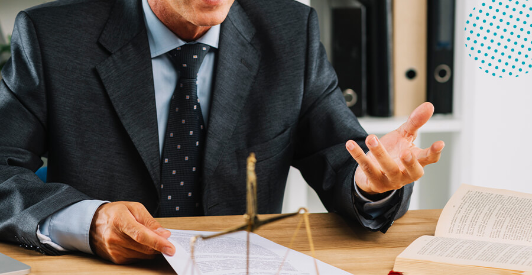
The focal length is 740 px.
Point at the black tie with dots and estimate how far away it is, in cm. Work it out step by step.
Position in the image: (184, 138)
Opposite edges: (179, 216), (190, 44)
Size in pixels = √((190 - 179)² + (216 - 44)²) = 172 px
Real size ≈ 29.0 cm
Depth = focal length · real size / size in pixels = 740 · 29.0 / 172 = 124.8 cm
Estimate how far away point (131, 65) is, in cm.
123.6
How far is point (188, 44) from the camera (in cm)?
126.7
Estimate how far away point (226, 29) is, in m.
1.303
